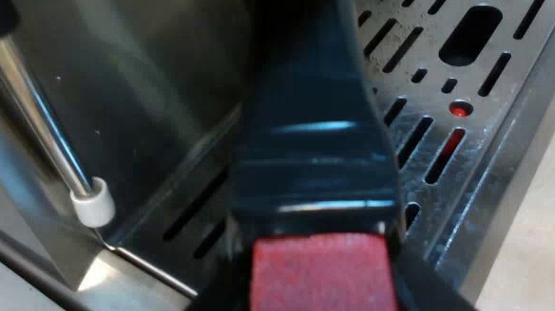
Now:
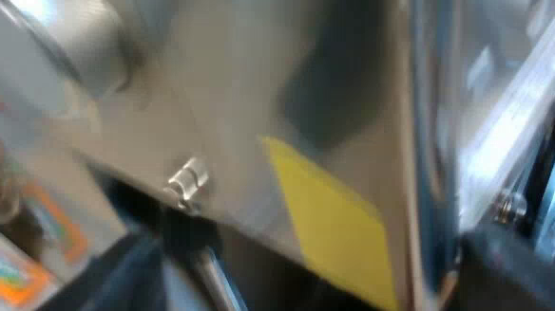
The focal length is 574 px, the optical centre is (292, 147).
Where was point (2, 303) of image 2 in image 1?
out of view
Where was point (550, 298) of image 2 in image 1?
on the gripper
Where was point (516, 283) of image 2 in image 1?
on the gripper
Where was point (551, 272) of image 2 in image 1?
on the gripper
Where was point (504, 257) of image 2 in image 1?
on the gripper
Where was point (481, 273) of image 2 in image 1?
on the gripper
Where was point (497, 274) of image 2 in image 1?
on the gripper
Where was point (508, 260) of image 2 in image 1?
on the gripper
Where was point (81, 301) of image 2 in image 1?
on the gripper
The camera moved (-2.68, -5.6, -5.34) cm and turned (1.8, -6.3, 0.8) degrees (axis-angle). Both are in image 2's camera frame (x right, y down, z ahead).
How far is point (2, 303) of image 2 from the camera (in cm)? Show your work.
In image 1: out of view, so can't triangulate
Estimated depth: about 35.5 cm
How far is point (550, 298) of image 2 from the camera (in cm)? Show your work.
In image 1: it moves with the camera, so can't triangulate
Estimated depth: about 8.7 cm
